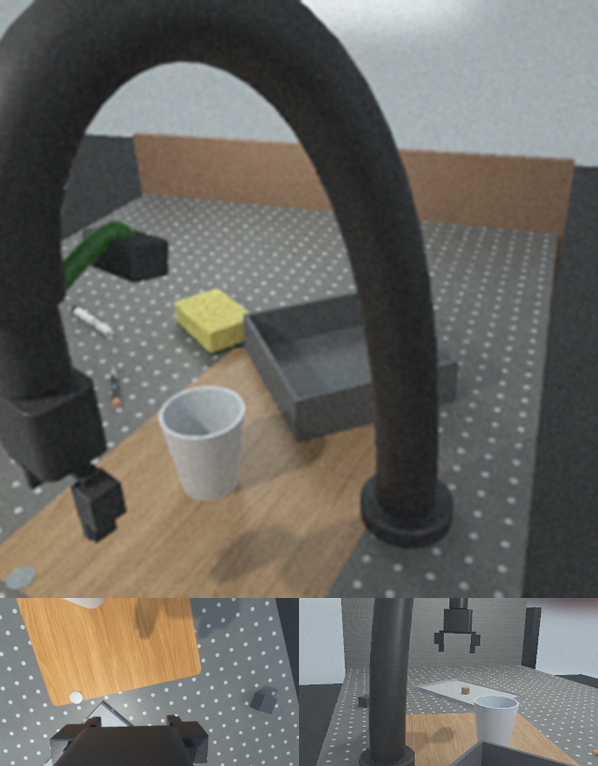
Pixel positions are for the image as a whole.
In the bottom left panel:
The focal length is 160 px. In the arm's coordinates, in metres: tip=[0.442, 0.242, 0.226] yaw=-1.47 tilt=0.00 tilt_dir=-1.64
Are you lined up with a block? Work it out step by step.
Block: pixel (263, 703)
Going straight down, the gripper lands at: (138, 690)
Gap right in the image ≈ 0.238 m
Gap up in the image ≈ -0.023 m
Image right, in the arm's axes = (cos(yaw), sin(yaw)) = (cos(-1.47), sin(-1.47)) = (0.101, -0.995)
Image up, in the arm's axes = (-sin(yaw), cos(yaw)) = (0.995, 0.101)
Move = gap right × image right + gap up × image up = 0.238 × (0.101, -0.995) + (-0.023) × (0.995, 0.101) = (0.001, -0.239) m
New position = tip + move = (0.442, 0.242) + (0.001, -0.239) = (0.443, 0.003) m
Length of the move = √(0.001² + (-0.239)²) = 0.239 m
Lined up (within 0.02 m)? 0.239 ≥ 0.02, so no
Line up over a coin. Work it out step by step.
Coin: pixel (76, 697)
Going straight down, the gripper lands at: (138, 690)
Gap right in the image ≈ -0.120 m
Gap up in the image ≈ -0.011 m
Image right, in the arm's axes = (cos(yaw), sin(yaw)) = (cos(-1.47), sin(-1.47)) = (0.101, -0.995)
Image up, in the arm's axes = (-sin(yaw), cos(yaw)) = (0.995, 0.101)
Move = gap right × image right + gap up × image up = -0.120 × (0.101, -0.995) + (-0.011) × (0.995, 0.101) = (-0.023, 0.118) m
New position = tip + move = (0.442, 0.242) + (-0.023, 0.118) = (0.419, 0.360) m
Length of the move = √((-0.023)² + 0.118²) = 0.120 m
Lined up before moving (within 0.02 m)? 0.120 ≥ 0.02, so no
